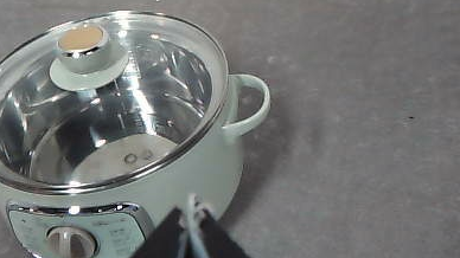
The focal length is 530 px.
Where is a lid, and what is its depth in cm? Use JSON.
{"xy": [98, 100], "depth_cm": 56.6}
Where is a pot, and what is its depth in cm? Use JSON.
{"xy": [104, 122], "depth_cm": 59.0}
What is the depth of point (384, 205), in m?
0.51
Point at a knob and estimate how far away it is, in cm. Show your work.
Location: (72, 244)
Edge pixels: (50, 244), (96, 244)
Apparent size = 96 − 50 = 46 px
True size ≈ 3.8 cm
Depth = focal length × true size / apparent size = 530 × 3.8 / 46 = 43.8 cm
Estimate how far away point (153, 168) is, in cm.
40.8
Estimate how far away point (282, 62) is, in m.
0.69
